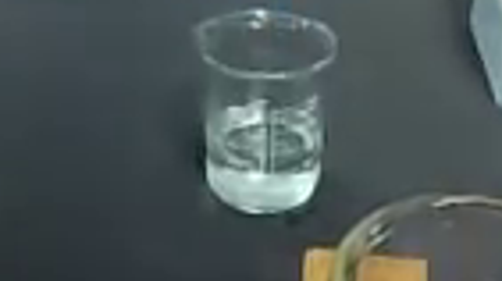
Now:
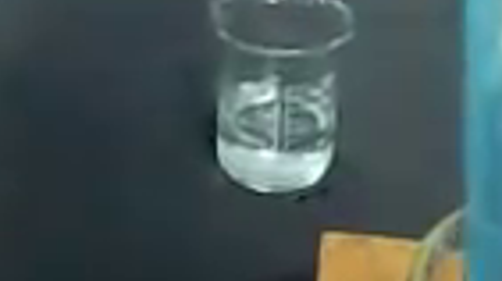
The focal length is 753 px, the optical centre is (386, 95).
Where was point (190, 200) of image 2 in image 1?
[181, 223]
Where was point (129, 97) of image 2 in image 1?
[120, 122]
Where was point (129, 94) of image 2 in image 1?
[120, 119]
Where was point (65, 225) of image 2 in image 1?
[59, 249]
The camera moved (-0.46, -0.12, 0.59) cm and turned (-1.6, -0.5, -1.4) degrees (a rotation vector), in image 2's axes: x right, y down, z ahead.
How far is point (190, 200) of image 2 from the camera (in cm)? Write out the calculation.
Match in image 1: (181, 223)
Lens distortion: too large to triangulate
Estimated depth ≈ 34.9 cm
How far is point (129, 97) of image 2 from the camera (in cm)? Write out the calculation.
Match in image 1: (120, 122)
Lens distortion: too large to triangulate
Estimated depth ≈ 41.1 cm
